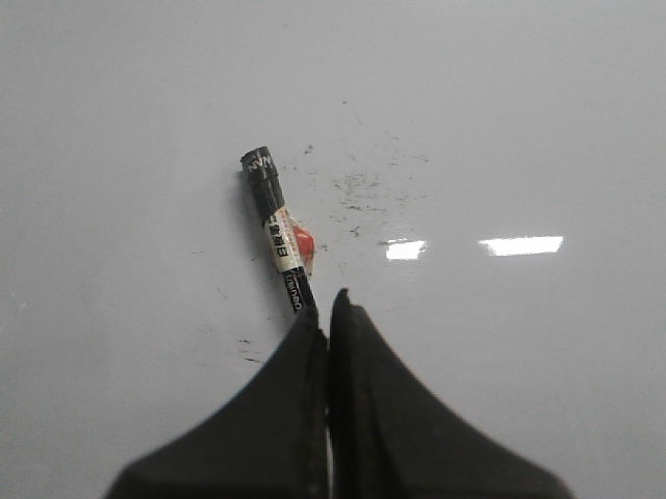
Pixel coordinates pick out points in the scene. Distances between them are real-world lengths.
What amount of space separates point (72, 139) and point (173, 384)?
0.18 m

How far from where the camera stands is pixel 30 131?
35.8 cm

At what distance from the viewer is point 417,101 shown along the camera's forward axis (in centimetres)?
35.6

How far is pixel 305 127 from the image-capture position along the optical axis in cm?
35.5

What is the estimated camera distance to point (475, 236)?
0.34m

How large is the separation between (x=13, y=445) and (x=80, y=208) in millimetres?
158

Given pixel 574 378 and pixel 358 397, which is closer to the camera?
pixel 358 397

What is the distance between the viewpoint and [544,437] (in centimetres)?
31.9

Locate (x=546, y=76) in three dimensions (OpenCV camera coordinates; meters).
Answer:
(0.148, -0.104, 0.357)

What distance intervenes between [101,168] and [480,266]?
0.27m

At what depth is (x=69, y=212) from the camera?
35.1 cm

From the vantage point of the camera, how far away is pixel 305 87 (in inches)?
14.13

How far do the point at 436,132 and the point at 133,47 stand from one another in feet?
0.73

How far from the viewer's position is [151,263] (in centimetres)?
34.5

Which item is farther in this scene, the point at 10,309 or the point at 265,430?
the point at 10,309

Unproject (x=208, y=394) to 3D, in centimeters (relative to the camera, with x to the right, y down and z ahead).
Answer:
(-8.1, 10.9, 33.1)

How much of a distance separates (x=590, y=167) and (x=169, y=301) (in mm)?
297

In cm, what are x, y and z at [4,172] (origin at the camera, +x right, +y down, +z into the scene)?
(-22.7, -3.8, 35.5)

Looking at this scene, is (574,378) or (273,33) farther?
(273,33)

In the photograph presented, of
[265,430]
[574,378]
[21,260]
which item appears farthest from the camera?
[21,260]

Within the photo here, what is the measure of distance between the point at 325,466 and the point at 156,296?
0.29 metres

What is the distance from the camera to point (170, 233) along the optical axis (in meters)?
0.35

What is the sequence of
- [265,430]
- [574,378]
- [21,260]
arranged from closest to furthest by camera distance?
[265,430] → [574,378] → [21,260]
